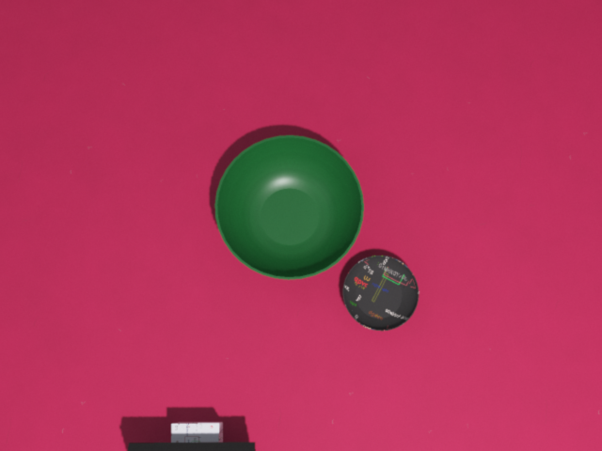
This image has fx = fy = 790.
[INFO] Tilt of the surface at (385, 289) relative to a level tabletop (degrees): 0 deg
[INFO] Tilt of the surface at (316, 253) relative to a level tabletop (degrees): 42 deg
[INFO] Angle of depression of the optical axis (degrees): 77 deg
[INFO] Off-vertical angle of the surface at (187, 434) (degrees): 90 deg
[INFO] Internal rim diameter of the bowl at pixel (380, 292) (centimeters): 9 centimetres
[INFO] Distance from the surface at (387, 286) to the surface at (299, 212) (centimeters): 14 centimetres
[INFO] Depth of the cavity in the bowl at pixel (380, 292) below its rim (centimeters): 2 centimetres
